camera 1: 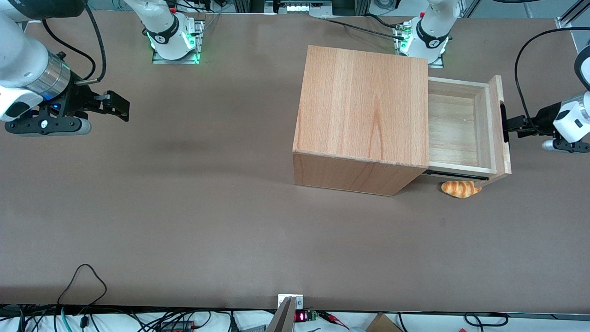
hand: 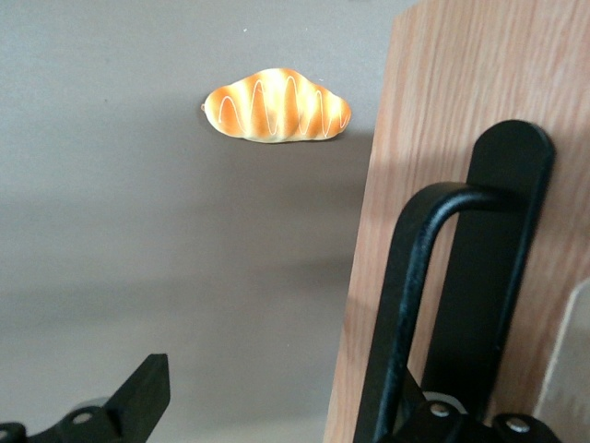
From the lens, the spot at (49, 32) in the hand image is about 27.8 cm away.
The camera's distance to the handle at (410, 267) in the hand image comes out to 10.2 cm.
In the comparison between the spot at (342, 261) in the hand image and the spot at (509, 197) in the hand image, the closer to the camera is the spot at (509, 197) in the hand image.
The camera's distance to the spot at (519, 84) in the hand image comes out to 11.3 cm.
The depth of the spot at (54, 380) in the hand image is 34.1 cm.
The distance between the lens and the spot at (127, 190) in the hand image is 31.9 cm.
